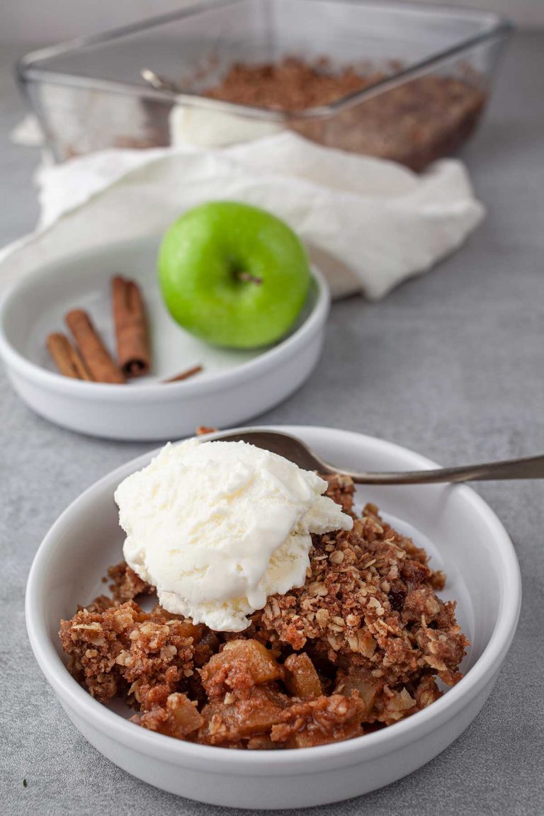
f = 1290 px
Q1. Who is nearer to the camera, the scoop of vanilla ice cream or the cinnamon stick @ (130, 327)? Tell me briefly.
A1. The scoop of vanilla ice cream, by the look of it.

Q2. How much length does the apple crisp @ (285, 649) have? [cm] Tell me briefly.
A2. It comes to about 12.3 centimeters.

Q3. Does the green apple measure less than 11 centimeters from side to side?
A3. Yes.

